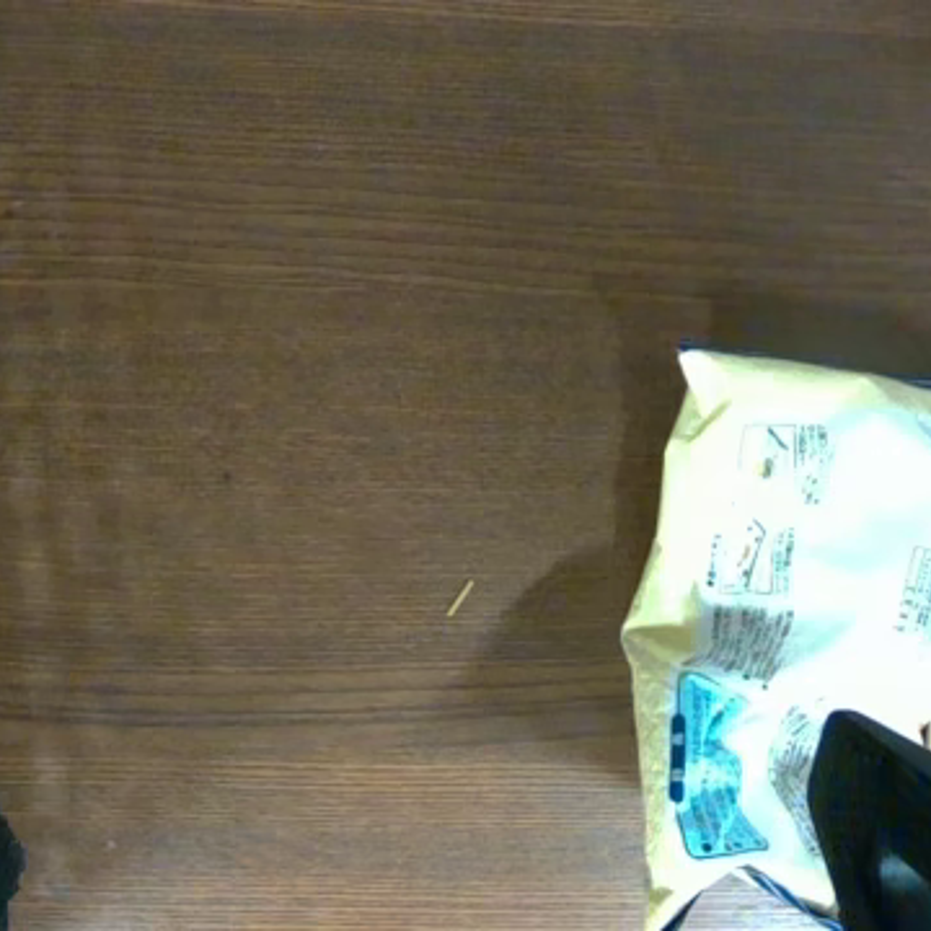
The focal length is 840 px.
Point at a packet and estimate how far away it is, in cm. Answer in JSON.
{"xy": [828, 464], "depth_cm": 29.2}
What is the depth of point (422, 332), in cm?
31.9
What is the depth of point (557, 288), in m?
0.321
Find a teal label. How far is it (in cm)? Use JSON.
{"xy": [720, 836], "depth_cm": 26.9}
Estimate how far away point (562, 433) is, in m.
0.320
